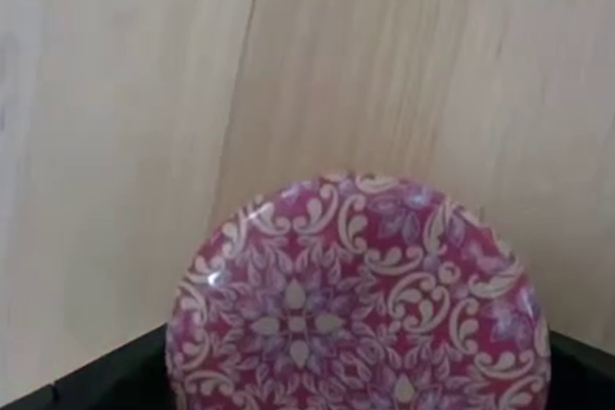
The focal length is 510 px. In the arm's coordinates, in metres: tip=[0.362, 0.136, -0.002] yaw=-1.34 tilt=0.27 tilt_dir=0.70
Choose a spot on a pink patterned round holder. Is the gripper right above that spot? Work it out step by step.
Pink patterned round holder: at (360, 348)
Going straight down, the gripper lands at: (359, 346)
Gap right in the image ≈ 0.001 m
Gap up in the image ≈ 0.008 m
Image right, in the arm's axes = (cos(yaw), sin(yaw)) = (cos(-1.34), sin(-1.34)) = (0.229, -0.973)
Image up, in the arm's axes = (-sin(yaw), cos(yaw)) = (0.973, 0.229)
Move = gap right × image right + gap up × image up = 0.001 × (0.229, -0.973) + 0.008 × (0.973, 0.229) = (0.008, 0.001) m
Goal = tip + move = (0.362, 0.136) + (0.008, 0.001) = (0.370, 0.137) m
Distance to move = √(0.008² + 0.001²) = 0.008 m
Lined up (within 0.02 m)? 0.008 < 0.02, so yes
